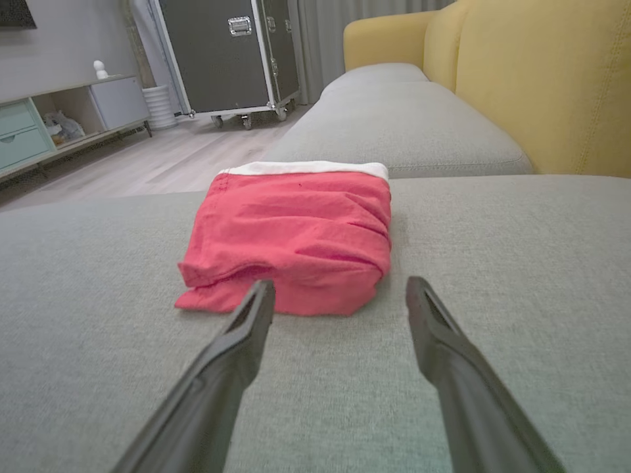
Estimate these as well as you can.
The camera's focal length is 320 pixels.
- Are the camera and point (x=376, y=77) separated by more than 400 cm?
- No.
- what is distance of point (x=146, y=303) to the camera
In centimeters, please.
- 25 cm.
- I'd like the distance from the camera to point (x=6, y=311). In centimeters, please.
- 27 cm.
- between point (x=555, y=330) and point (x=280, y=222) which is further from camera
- Point (x=280, y=222).
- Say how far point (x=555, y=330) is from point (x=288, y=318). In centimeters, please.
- 17 cm.
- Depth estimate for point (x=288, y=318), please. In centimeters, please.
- 22 cm.
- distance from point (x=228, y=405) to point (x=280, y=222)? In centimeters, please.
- 18 cm.
